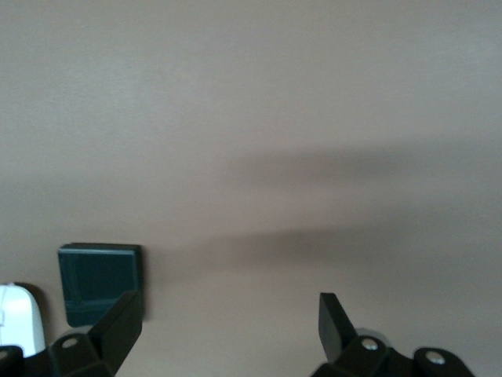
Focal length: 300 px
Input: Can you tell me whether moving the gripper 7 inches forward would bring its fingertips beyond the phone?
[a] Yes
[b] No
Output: a
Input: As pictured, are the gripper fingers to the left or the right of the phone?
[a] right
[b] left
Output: a
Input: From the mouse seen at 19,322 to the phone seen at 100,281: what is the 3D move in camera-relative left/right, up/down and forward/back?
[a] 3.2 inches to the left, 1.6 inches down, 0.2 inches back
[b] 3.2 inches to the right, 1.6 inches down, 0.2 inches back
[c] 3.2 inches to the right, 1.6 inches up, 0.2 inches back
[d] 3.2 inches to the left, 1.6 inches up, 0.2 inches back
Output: c
